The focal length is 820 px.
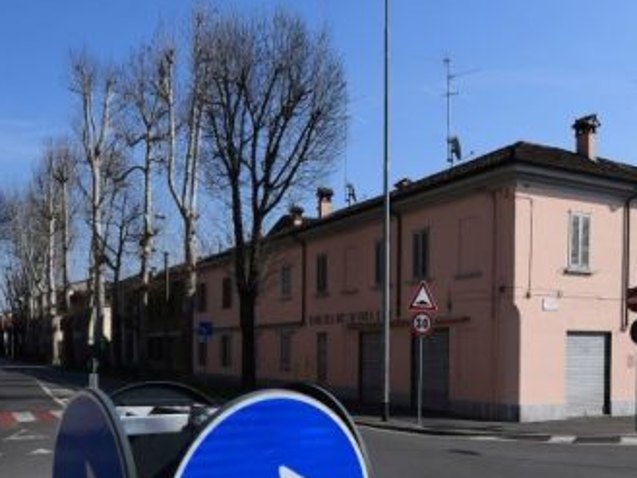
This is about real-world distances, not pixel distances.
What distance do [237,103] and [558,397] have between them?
13.1m

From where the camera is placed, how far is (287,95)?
26.2 m

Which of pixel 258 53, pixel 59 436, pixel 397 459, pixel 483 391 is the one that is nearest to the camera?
pixel 59 436

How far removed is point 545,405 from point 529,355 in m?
1.41

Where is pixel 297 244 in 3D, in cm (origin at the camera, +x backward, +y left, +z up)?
(-3309, 89, -27)

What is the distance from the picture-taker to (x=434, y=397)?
24.0 meters

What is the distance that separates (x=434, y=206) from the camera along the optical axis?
81.2 feet

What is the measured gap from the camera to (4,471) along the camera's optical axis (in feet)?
36.8

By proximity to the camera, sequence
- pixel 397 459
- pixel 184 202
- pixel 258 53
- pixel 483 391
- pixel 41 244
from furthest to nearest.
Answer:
pixel 41 244
pixel 184 202
pixel 258 53
pixel 483 391
pixel 397 459

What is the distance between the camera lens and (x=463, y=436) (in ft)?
59.0

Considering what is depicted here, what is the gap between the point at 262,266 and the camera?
29814mm

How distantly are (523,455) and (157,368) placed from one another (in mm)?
35706

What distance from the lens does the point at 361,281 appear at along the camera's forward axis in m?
28.1

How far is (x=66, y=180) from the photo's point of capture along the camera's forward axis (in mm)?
47417

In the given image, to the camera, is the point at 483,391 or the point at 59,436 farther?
the point at 483,391

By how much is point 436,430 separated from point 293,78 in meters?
12.2

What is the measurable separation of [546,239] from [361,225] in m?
7.76

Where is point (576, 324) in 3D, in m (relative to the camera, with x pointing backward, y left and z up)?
(-22.31, -6.80, -2.30)

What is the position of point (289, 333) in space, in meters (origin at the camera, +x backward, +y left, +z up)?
(-33.53, 1.22, -3.90)

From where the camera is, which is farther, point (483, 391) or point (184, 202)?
point (184, 202)

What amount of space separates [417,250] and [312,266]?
7.15 m

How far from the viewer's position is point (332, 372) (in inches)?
1165

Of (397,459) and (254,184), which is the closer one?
(397,459)
